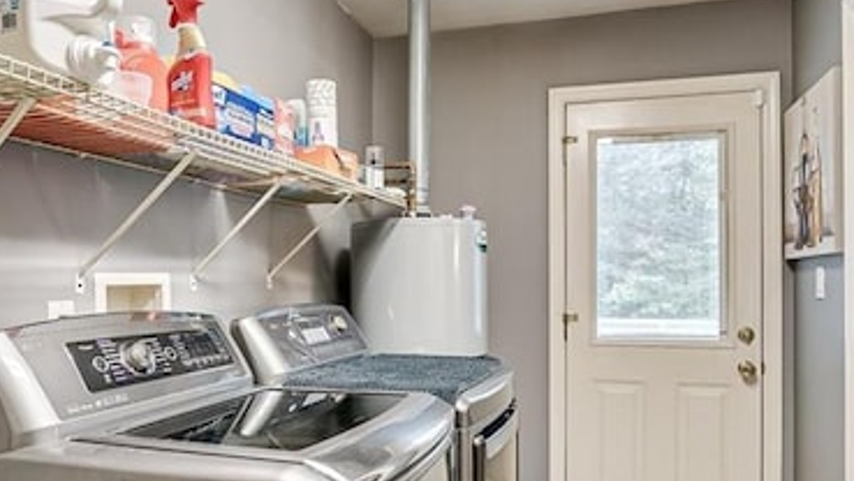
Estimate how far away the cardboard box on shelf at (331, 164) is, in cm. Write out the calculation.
Edges: (294, 152), (358, 172)
Physical size: about 19.6 cm
Apparent size = sqrt((358 - 294)^2 + (172 - 152)^2) = 67 px
Focal length: about 710 px
Distance = focal length * physical size / apparent size = 710 * 19.6 / 67 = 207.7 cm
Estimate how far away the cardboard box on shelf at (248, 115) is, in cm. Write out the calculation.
Edges: (216, 72), (272, 149)
Physical size: about 21.1 cm
Apparent size = sqrt((272 - 216)^2 + (149 - 72)^2) = 95 px
Distance = focal length * physical size / apparent size = 710 * 21.1 / 95 = 157.7 cm
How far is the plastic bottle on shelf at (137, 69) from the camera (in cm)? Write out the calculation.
Edges: (138, 15), (144, 106)
Physical size: about 17.1 cm
Apparent size = sqrt((144 - 138)^2 + (106 - 15)^2) = 91 px
Distance = focal length * physical size / apparent size = 710 * 17.1 / 91 = 133.4 cm
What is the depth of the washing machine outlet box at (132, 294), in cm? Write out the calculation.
Edges: (93, 291), (172, 292)
Physical size: about 18.9 cm
Apparent size = sqrt((172 - 93)^2 + (292 - 291)^2) = 79 px
Distance = focal length * physical size / apparent size = 710 * 18.9 / 79 = 169.9 cm
